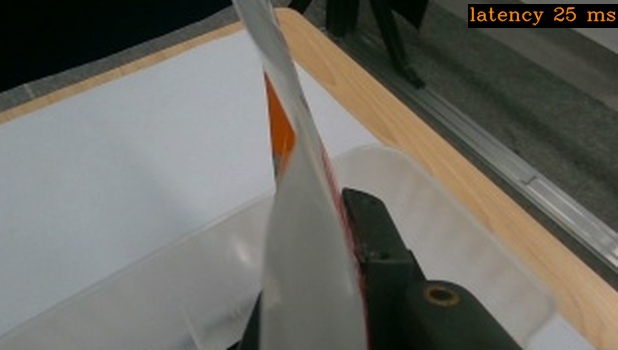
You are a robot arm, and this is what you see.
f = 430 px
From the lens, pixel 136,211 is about 32 cm away.
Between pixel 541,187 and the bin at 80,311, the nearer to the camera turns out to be the bin at 80,311.
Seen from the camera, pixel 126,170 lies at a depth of 35 cm.
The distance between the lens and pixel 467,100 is 134 cm.
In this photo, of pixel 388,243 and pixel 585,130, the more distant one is pixel 585,130.
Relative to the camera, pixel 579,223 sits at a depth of 108 cm.
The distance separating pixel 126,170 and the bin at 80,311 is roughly 17 cm.
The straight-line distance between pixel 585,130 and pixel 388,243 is 143 cm.
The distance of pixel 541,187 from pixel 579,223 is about 13 cm.
